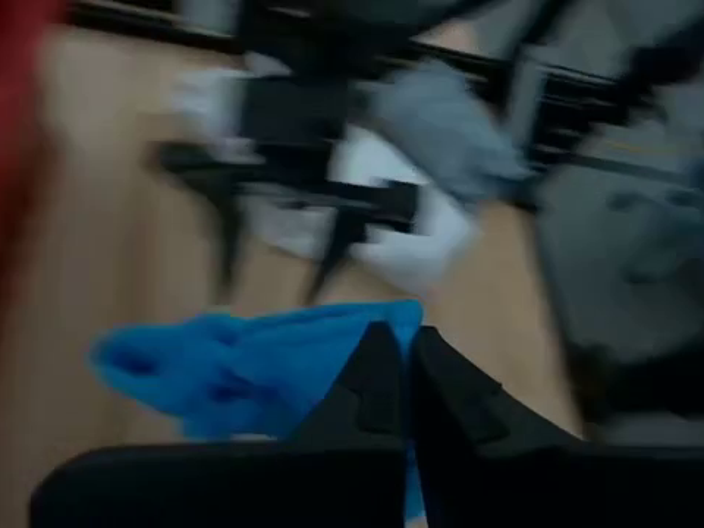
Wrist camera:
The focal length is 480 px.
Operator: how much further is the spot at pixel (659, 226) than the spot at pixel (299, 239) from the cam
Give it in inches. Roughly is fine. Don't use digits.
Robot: fifty-eight inches
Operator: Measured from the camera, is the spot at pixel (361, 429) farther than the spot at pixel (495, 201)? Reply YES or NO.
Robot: NO
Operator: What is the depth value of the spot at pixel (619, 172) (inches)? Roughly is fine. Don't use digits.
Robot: eighty-two inches
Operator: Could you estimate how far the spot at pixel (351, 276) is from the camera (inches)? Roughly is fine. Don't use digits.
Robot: twenty inches
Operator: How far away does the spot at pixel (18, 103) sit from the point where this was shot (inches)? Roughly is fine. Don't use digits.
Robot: twelve inches
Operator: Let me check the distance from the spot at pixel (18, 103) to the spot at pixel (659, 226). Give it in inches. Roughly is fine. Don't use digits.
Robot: ninety inches
